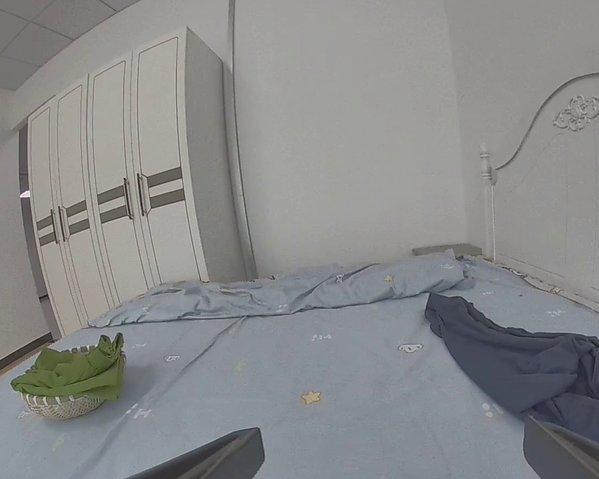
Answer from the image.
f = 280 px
> Is the spot at (297, 241) or the spot at (170, 292) the nearer one?
The spot at (170, 292)
> What's the camera depth reading for the spot at (479, 157)?
1.38 metres
> Could you check which is nearer to the camera, the spot at (343, 232) or the spot at (418, 418)?
The spot at (418, 418)
> As seen in the photo, which lies farther from the camera: the spot at (171, 287) or the spot at (492, 176)?
The spot at (171, 287)
> what's the real distance the spot at (492, 176) to the spot at (171, 287)
1.62 metres
> If you measured straight from the spot at (297, 241) to the spot at (170, 292) with a ruler, what would you get?
0.95 metres
